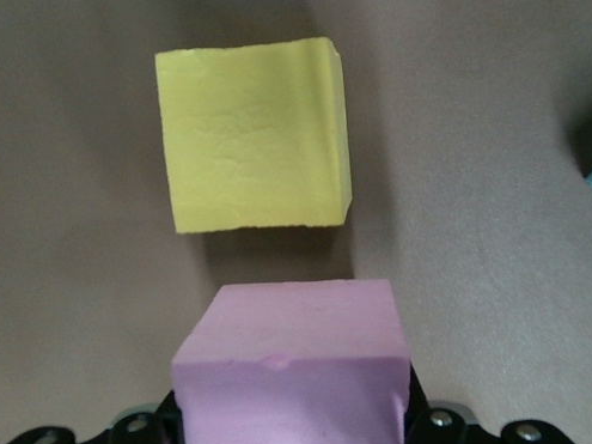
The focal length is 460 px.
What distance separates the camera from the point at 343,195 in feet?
0.530

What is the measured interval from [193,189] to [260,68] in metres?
0.047

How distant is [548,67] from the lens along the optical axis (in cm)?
18.6

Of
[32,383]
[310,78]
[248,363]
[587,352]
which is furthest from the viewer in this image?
[32,383]

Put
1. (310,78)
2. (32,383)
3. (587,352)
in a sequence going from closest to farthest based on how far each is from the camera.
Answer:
(310,78) → (587,352) → (32,383)

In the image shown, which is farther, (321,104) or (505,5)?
(505,5)

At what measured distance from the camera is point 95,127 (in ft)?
0.737

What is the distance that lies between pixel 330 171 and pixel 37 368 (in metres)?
0.203

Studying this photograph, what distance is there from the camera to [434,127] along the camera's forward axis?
0.651 ft

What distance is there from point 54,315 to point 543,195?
0.808ft

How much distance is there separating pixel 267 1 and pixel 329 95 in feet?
0.261

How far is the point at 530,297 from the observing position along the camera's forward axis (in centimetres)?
20.6

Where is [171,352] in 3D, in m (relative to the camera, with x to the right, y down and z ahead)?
(-0.062, 0.066, 0.242)

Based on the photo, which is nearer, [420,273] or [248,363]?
[248,363]

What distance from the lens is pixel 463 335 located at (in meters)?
0.215

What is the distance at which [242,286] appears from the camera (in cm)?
18.0

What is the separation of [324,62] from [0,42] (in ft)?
0.559

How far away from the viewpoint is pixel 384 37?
0.638 ft

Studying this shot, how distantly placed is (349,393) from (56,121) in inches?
7.51

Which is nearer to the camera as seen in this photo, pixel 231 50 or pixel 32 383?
pixel 231 50

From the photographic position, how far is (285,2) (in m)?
0.199

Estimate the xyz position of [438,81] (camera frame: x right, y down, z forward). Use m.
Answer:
(0.062, -0.061, 0.194)

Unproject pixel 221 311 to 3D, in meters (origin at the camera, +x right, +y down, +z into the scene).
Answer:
(-0.024, 0.029, 0.155)
